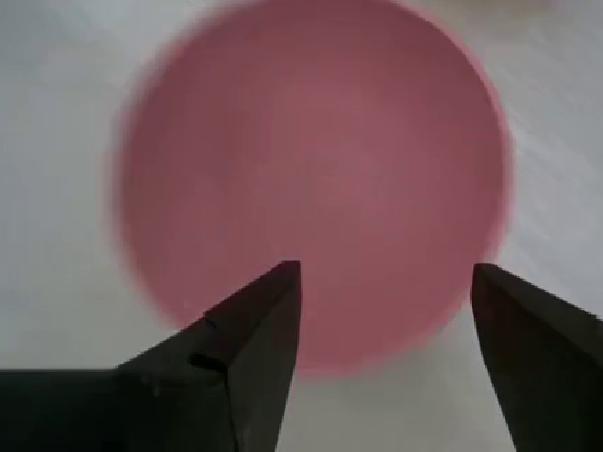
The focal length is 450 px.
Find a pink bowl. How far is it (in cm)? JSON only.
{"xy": [316, 154], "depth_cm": 25.1}
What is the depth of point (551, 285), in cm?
23.5
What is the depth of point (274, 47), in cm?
22.3
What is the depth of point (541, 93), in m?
0.263
